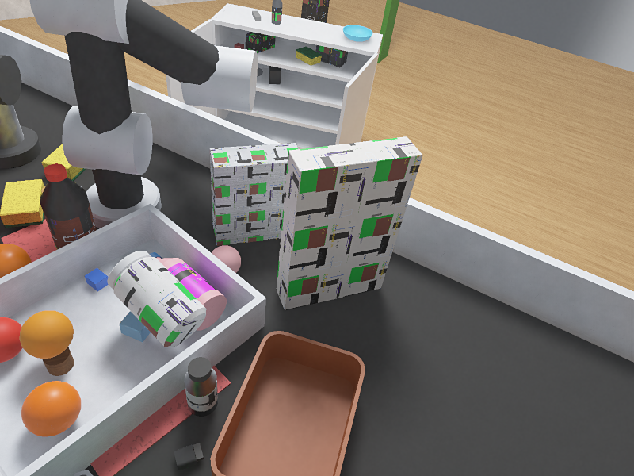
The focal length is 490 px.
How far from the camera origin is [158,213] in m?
0.876

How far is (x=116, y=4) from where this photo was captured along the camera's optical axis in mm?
691

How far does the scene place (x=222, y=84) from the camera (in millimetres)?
840

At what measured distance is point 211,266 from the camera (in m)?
0.817

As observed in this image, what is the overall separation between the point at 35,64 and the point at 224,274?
863 millimetres

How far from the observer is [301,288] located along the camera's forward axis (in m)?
0.819

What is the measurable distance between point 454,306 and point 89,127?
27.76 inches

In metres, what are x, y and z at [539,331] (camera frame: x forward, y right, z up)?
(0.878, 0.398, -0.167)

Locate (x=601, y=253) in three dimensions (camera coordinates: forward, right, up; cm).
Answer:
(234.2, 135.8, -7.4)

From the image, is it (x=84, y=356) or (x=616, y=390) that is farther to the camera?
(x=616, y=390)

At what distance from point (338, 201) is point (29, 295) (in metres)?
0.514

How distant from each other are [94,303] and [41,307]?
0.080m

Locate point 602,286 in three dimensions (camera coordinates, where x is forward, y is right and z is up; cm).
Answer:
(81.7, 47.6, -8.1)

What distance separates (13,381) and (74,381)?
0.082 meters

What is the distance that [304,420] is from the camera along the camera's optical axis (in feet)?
2.316

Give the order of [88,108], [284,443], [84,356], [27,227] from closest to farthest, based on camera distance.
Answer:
[284,443] < [84,356] < [88,108] < [27,227]

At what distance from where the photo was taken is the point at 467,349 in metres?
0.832

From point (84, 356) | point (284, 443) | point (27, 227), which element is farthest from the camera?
point (27, 227)

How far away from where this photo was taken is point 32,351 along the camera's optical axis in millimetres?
662

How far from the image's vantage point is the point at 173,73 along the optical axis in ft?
2.676

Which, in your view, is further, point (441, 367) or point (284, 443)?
point (441, 367)

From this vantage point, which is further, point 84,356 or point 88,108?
point 88,108

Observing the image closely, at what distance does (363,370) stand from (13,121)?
86.5 cm
